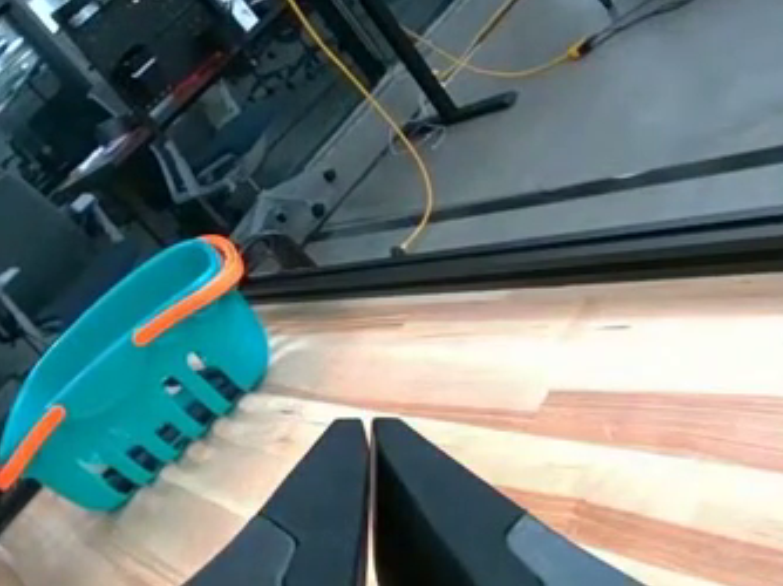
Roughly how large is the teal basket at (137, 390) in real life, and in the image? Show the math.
Real size ≈ 20.0 cm
Opposite edges: (23, 479), (238, 291)
Apparent size = sqrt((238 - 23)^2 + (479 - 291)^2) = 286 px
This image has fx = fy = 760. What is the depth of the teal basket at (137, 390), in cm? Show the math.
Depth = focal length * real size / apparent size = 760 * 20.0 / 286 = 53.1 cm
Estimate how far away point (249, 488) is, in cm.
46.7
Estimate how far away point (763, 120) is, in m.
1.907
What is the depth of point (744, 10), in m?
2.404
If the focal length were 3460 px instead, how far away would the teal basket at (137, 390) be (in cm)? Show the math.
Depth = focal length * real size / apparent size = 3460 * 20.0 / 286 = 242.0 cm
